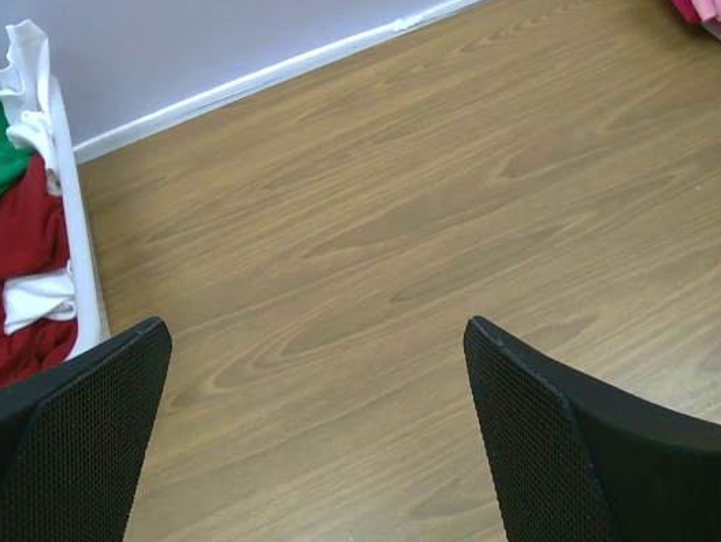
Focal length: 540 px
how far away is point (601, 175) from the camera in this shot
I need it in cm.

46.7 cm

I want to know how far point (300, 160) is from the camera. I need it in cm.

52.3 cm

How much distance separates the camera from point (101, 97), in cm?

56.2 cm

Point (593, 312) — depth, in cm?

40.4 cm

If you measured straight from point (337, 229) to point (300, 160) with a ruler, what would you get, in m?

0.095 m

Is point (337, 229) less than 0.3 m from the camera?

no

